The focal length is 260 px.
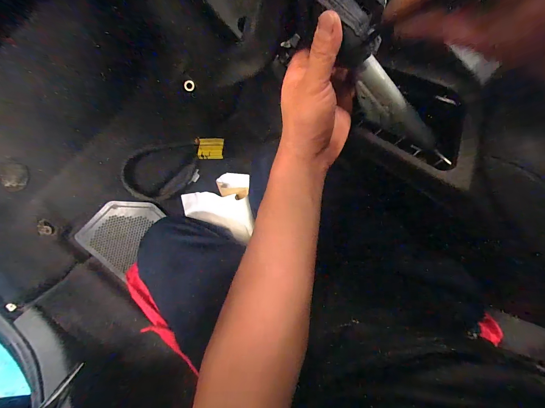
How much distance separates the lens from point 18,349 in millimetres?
470

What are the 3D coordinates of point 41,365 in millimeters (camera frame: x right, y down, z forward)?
(-410, 288, 456)

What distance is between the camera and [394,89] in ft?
0.809

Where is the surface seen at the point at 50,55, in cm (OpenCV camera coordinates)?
(-32.1, -21.4, 37.0)

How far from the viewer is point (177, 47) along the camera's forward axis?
0.474m

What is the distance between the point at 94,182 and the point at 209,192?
23.5cm

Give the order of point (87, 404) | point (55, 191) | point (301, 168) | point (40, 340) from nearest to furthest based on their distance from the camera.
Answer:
point (301, 168)
point (87, 404)
point (40, 340)
point (55, 191)

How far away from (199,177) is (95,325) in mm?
351

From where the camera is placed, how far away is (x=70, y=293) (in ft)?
1.661

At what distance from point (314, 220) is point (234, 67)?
16.39 inches

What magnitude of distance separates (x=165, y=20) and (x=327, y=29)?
0.386 meters

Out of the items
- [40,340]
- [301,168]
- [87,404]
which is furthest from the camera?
[40,340]

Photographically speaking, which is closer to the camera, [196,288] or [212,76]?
[196,288]

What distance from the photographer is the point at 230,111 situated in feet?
1.790

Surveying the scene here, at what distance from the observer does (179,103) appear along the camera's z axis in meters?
0.513

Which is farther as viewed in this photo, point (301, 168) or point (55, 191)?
point (55, 191)

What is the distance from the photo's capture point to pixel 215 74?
0.514 m

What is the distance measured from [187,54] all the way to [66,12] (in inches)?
6.99

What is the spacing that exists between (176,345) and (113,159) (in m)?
0.370

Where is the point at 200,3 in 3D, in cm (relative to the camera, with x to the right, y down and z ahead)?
(-12.7, -35.7, 45.5)

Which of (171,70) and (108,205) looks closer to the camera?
(171,70)

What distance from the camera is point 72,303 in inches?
19.61

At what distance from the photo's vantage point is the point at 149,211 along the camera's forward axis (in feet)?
1.806
